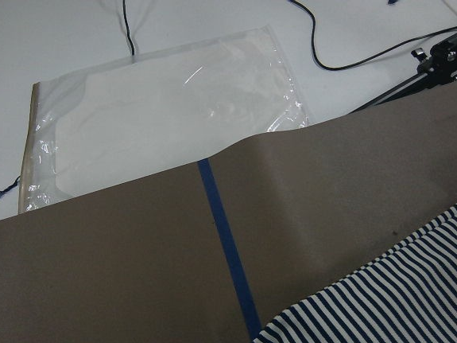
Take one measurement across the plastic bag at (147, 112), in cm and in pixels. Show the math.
Physical size ≈ 37.3 cm
Edge pixels: (25, 149), (287, 71)
Size in pixels = √((287 - 25)² + (149 - 71)²) = 273 px
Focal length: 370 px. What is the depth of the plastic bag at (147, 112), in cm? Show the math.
Depth = focal length × physical size / size in pixels = 370 × 37.3 / 273 = 50.6 cm
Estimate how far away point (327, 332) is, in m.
0.228
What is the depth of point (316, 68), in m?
0.511
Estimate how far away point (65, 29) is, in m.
0.623
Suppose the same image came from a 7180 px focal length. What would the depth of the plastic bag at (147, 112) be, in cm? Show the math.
Depth = focal length × physical size / size in pixels = 7180 × 37.3 / 273 = 981.0 cm
